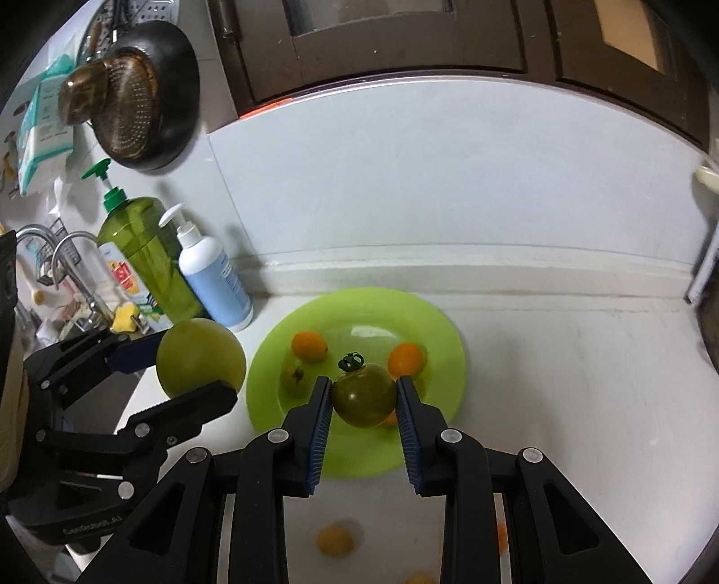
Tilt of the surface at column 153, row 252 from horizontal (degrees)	88 degrees
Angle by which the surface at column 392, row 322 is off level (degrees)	24 degrees
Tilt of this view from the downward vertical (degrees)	50 degrees
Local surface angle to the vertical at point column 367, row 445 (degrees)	71 degrees
